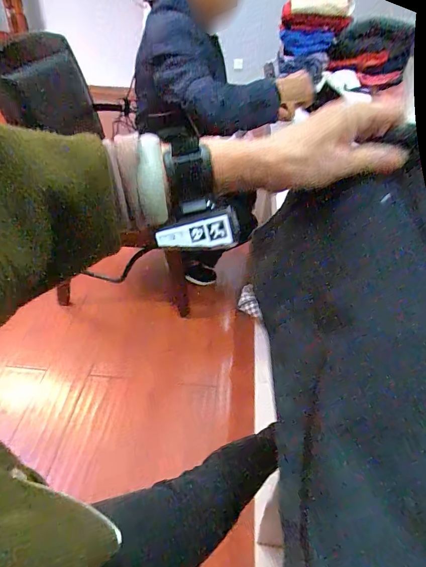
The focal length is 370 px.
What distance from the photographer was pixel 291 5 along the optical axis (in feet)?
4.457

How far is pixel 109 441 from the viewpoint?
50.03 inches

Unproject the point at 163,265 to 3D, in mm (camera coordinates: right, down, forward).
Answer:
(-195, -72, 1473)

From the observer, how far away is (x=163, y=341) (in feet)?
4.786

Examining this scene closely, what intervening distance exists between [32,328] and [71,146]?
4.402 feet

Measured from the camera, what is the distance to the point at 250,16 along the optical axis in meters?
1.141

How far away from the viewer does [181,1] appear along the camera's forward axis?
0.948 metres

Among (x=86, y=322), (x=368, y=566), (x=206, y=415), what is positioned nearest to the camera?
(x=368, y=566)

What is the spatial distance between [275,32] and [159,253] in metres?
0.930

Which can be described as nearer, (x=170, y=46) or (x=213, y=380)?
(x=170, y=46)

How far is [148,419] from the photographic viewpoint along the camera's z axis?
52.12 inches

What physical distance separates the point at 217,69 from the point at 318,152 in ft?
3.754

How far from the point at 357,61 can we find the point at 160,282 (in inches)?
42.06

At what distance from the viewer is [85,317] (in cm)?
147.5

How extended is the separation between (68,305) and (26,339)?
0.645 ft

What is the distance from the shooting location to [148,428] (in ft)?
4.290

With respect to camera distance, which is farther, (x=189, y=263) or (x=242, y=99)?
(x=189, y=263)

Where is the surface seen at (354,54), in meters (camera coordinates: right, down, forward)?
(0.489, -0.792, 1.295)

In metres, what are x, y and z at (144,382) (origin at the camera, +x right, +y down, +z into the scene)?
(-0.256, 0.370, 1.398)

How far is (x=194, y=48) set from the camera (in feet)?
3.571

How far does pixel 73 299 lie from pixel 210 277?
21.60 inches

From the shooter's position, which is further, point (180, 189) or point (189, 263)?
point (189, 263)

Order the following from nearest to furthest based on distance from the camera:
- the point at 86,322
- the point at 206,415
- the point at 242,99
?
1. the point at 242,99
2. the point at 206,415
3. the point at 86,322
